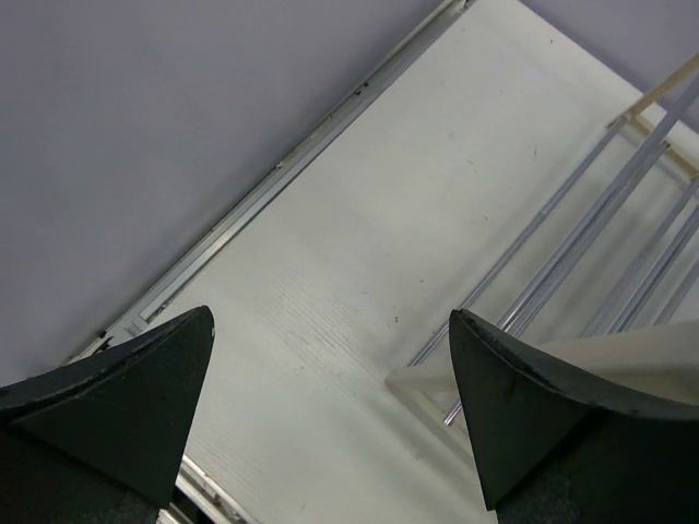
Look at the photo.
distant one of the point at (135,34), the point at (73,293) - the point at (73,293)
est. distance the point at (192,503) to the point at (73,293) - 8.6 inches
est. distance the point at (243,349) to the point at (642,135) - 22.2 inches
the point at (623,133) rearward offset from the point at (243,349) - 4.9 inches
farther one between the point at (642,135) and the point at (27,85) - the point at (642,135)
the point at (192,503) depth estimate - 15.4 inches
